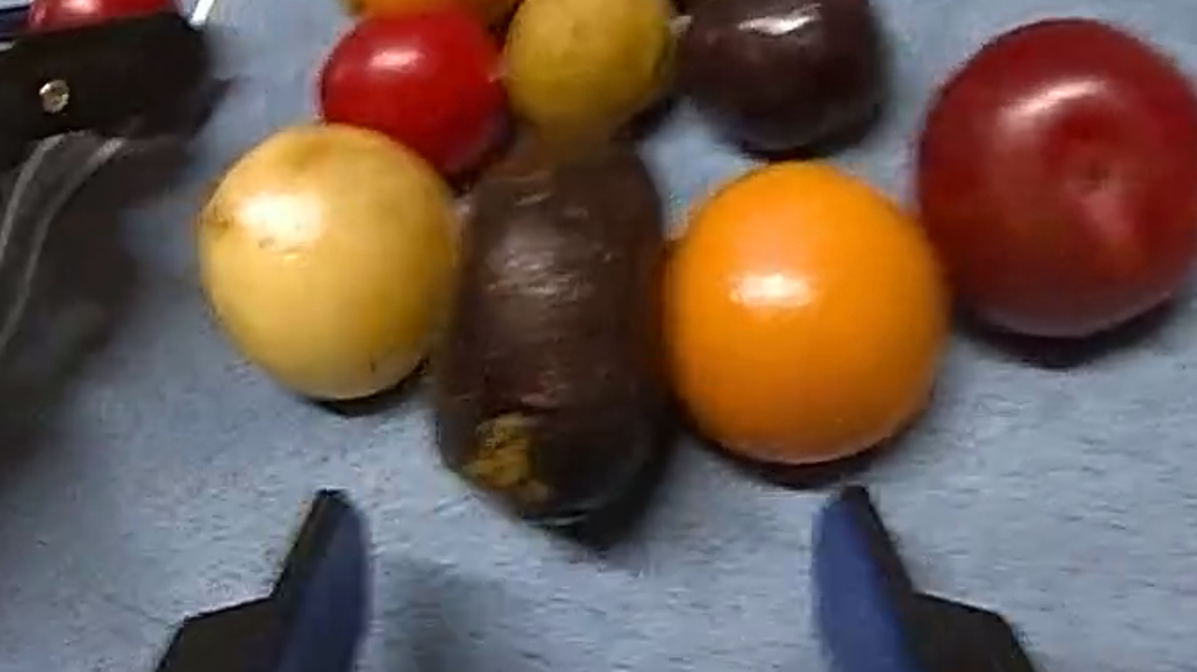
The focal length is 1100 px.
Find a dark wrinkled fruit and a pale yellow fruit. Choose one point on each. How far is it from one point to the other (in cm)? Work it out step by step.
Dark wrinkled fruit: pixel (552, 307), depth ≈ 11.6 cm
Pale yellow fruit: pixel (329, 262), depth ≈ 13.9 cm
Offset across the image ≈ 3.0 cm
Depth offset = 13.9 - 11.6 = 2.3 cm
Total distance = √(offset across the image² + depth offset²) = √(3.0² + 2.3²) = 3.8 cm
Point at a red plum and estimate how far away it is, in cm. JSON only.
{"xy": [1069, 150], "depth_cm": 11.7}
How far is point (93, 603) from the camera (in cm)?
14.3
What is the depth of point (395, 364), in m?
0.15
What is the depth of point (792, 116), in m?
0.16
